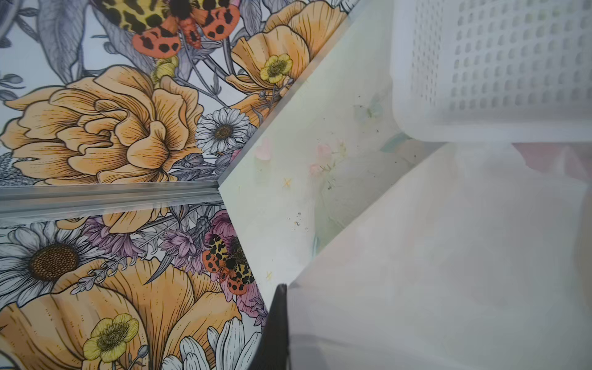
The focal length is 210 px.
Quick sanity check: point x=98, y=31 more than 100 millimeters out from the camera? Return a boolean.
true
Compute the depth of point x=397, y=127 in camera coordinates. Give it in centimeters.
roughly 30.3 centimeters
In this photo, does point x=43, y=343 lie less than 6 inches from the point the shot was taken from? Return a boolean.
false
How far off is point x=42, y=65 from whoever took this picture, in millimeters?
roughly 227 millimeters
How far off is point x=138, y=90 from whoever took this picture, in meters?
roughly 0.298 meters
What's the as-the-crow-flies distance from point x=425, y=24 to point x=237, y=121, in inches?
roughly 13.6 inches
